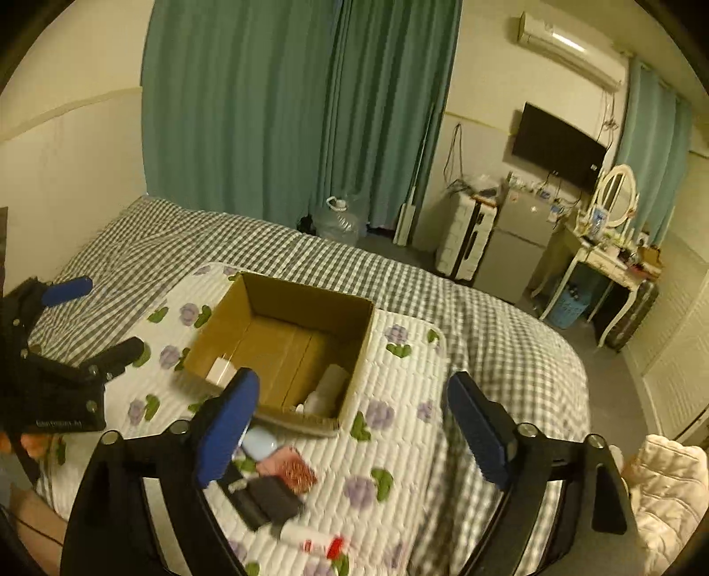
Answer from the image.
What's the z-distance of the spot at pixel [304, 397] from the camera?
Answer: 40.0cm
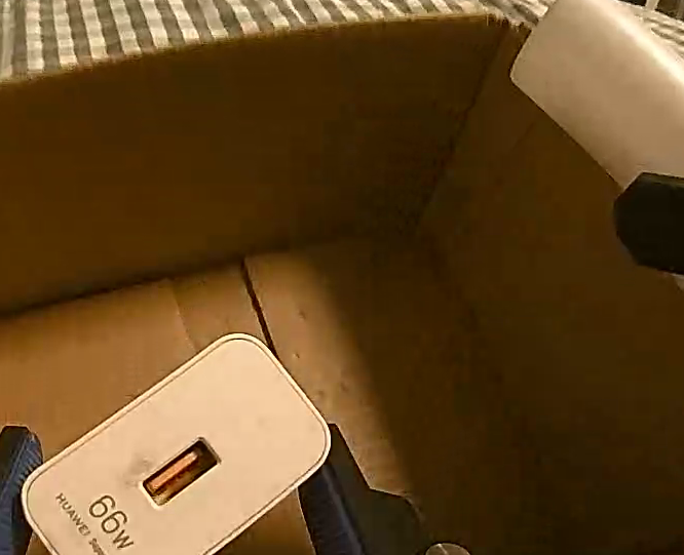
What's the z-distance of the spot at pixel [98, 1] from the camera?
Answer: 36.4cm
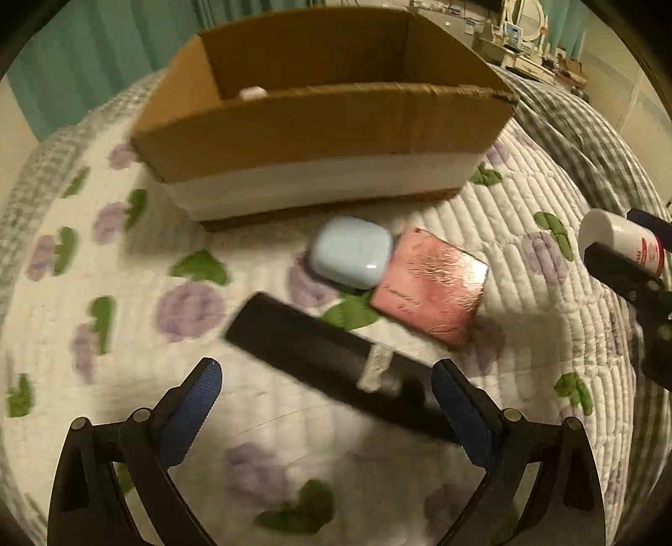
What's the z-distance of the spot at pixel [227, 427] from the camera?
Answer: 11.5cm
